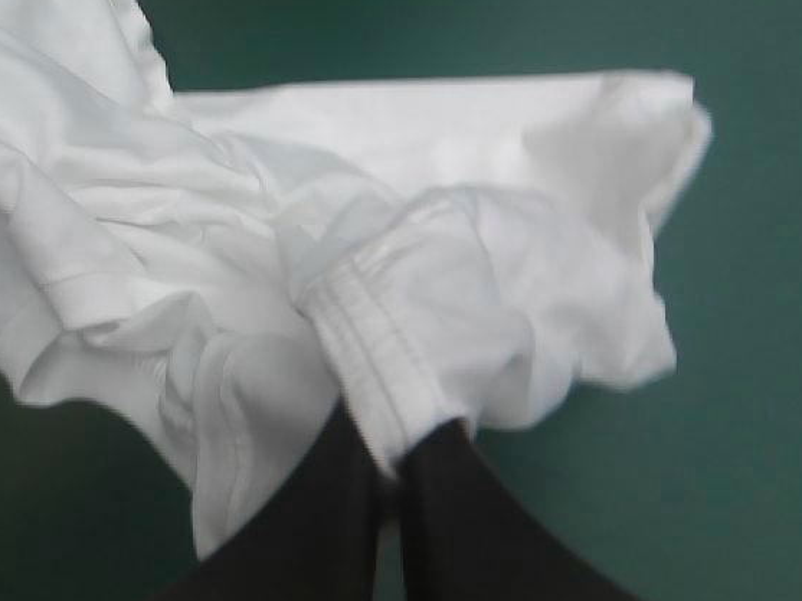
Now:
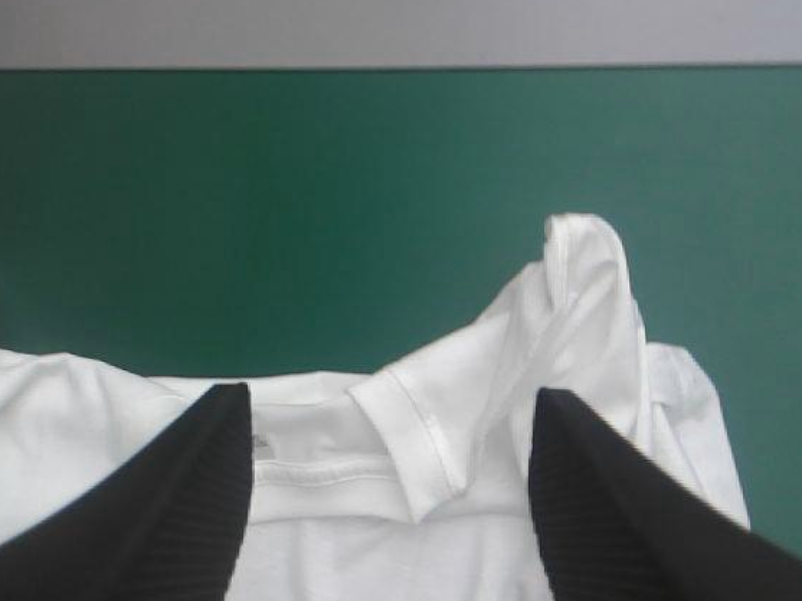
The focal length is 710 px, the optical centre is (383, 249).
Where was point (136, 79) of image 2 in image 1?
out of view
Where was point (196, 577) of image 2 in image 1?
on the gripper
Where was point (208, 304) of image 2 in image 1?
out of view
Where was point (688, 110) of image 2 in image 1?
out of view
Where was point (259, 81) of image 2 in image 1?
out of view
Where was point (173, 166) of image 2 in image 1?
out of view
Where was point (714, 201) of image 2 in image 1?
out of view
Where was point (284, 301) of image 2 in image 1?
out of view
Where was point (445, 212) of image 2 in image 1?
out of view
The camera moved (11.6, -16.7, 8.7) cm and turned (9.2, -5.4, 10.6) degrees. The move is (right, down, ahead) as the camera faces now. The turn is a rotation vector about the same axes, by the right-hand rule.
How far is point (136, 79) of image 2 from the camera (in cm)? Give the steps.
Same point in image 1: out of view, so can't triangulate
Depth by eye: about 46.1 cm
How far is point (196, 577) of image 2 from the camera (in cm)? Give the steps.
Same point in image 1: it moves with the camera, so can't triangulate
Depth by eye: about 9.3 cm
